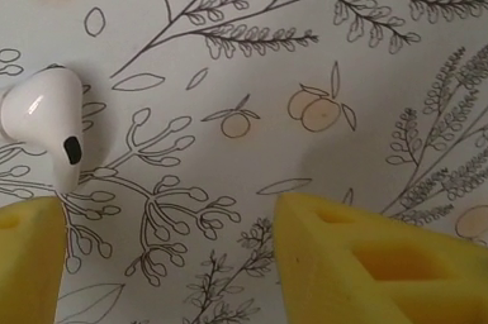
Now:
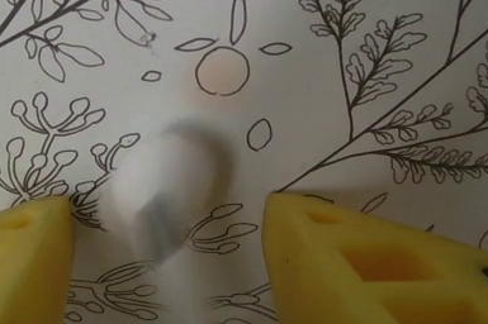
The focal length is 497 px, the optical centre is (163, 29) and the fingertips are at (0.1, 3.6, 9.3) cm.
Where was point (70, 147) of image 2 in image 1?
out of view
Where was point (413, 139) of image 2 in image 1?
[221, 19]
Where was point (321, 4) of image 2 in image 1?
out of view
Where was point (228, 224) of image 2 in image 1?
[81, 105]
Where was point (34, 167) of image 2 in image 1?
out of view
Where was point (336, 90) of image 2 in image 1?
out of view
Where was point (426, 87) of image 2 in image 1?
out of view
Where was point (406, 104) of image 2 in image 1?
out of view
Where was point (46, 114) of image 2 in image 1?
out of view
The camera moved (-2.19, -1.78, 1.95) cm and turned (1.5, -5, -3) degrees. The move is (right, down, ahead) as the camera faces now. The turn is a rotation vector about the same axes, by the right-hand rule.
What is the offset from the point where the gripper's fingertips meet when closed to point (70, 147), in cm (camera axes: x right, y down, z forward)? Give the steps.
Match in image 1: out of view, so can't triangulate
Estimated depth ~ 8.8 cm
Right of the camera = (x - centre x) * depth / focal length = (70 - 163) * 8.8 / 497 = -1.6 cm
Down from the camera = (y - centre y) * depth / focal length = (147 - 29) * 8.8 / 497 = 2.1 cm
From the fingertips = (right, down, depth) - fingertips = (-1.6, 2.1, 8.8) - (0.1, 3.6, 9.3) = (-1.7, -1.5, -0.5) cm
Between the fingers? maybe
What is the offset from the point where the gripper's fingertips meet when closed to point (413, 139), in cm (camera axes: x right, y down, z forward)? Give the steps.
Match in image 1: (221, 19)
Lens distortion: small
With the camera's turn undone = (221, 19) rotated by (-1.5, 5, 3) degrees = (266, 36)
Shift in x = 266 - 413 = -147 px
Pixels from centre = 266 - 163 = 103 px
Depth = (focal length * move right - pixels from centre * move ahead) / shift = (497 * (-2.19) - 103 * 1.95) / (-147) = (-1088.43 - 200.85) / (-147) = -1289.28 / (-147) = 8.8 cm
Right of the camera = (x - centre x) * depth / focal length = (413 - 163) * 8.8 / 497 = 4.4 cm
Down from the camera = (y - centre y) * depth / focal length = (139 - 29) * 8.8 / 497 = 1.9 cm
From the fingertips = (right, down, depth) - fingertips = (4.4, 1.9, 8.8) - (0.1, 3.6, 9.3) = (4.3, -1.7, -0.5) cm
Between the fingers? maybe
